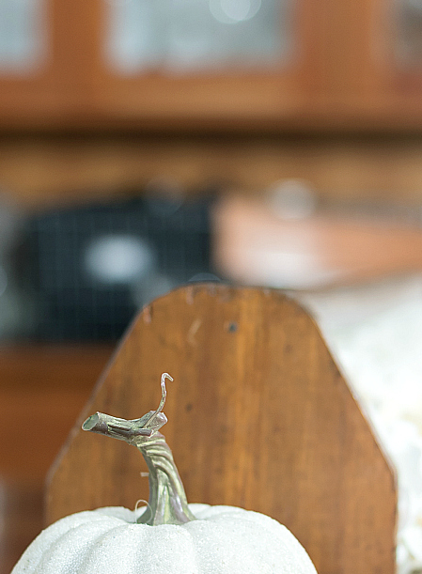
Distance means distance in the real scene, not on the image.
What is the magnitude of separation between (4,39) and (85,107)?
0.21 m

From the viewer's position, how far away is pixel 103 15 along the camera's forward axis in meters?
2.57

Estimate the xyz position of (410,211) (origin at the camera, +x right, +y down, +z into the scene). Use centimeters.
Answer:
(37, -14, 256)

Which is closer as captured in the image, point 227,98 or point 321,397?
point 321,397

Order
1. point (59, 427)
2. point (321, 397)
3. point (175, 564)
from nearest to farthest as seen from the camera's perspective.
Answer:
1. point (175, 564)
2. point (321, 397)
3. point (59, 427)

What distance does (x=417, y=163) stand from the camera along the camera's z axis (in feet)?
8.97

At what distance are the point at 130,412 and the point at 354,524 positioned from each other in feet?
0.33

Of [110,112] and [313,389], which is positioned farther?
[110,112]

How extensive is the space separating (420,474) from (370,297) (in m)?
0.28

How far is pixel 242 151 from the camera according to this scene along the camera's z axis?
9.12 feet

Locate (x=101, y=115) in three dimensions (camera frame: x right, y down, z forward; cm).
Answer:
(-20, -32, 258)

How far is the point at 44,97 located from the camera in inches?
101

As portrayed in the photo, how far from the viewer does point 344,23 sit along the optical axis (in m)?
2.50

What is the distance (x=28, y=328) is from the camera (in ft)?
8.39

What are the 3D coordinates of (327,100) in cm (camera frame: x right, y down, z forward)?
(21, -34, 251)

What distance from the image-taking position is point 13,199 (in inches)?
111

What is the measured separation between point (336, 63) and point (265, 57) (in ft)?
0.44

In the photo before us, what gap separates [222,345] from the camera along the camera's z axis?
537 millimetres

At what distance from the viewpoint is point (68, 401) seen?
2417mm

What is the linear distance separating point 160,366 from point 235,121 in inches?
81.8

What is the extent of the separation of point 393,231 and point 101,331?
963 millimetres

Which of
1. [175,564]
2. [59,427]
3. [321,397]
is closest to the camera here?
[175,564]

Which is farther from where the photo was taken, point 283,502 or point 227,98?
point 227,98
